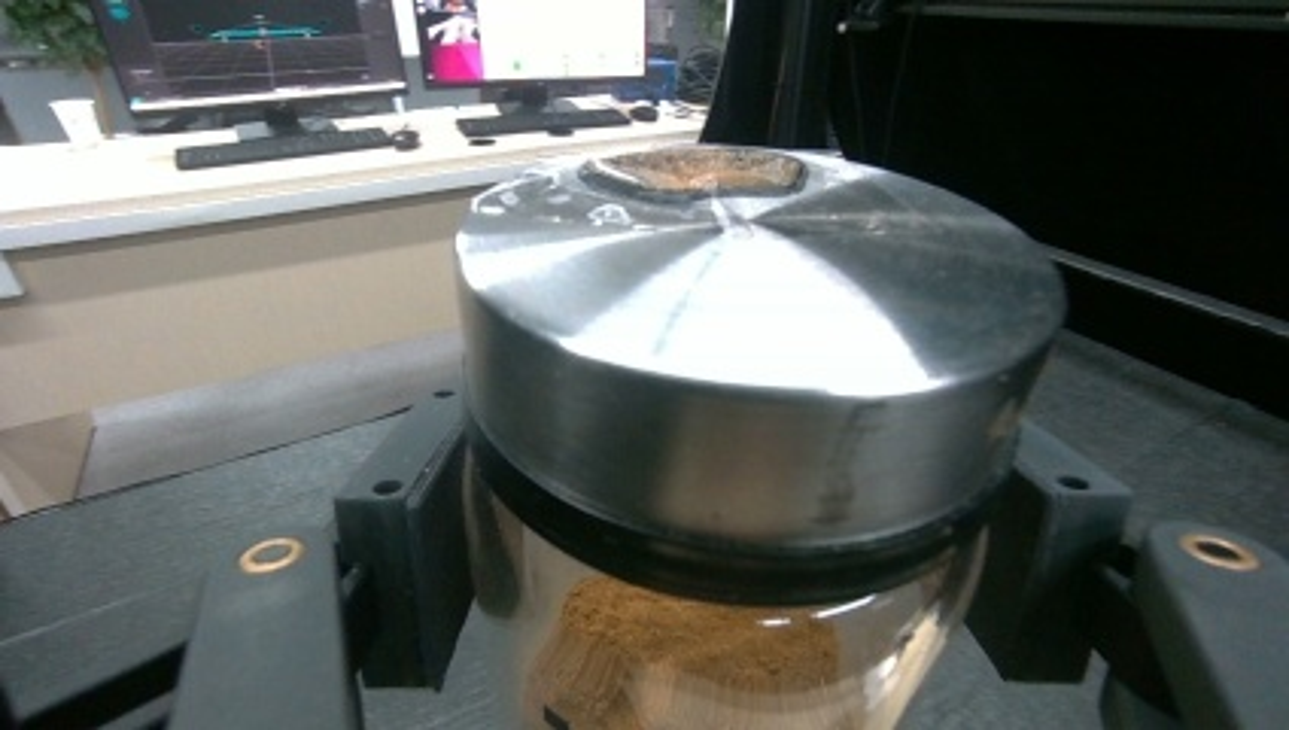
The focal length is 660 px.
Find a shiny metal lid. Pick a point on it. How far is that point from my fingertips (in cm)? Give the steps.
Where the fingertips would meet: pixel (701, 410), depth ≈ 11.4 cm
Shiny metal lid: pixel (758, 333), depth ≈ 5.7 cm
Forward = object depth − fingertip depth = 5.7 − 11.4 = -5.7 cm
Right of the fingertips ≈ 0.0 cm
Down from the fingertips ≈ -1.0 cm
Straight-line distance = √(forward² + right² + down²) = √((-5.7)² + 0.0² + (-1.0)²) = 5.8 cm
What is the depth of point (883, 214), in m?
0.077
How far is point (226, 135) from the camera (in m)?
1.585
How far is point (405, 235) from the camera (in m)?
1.477
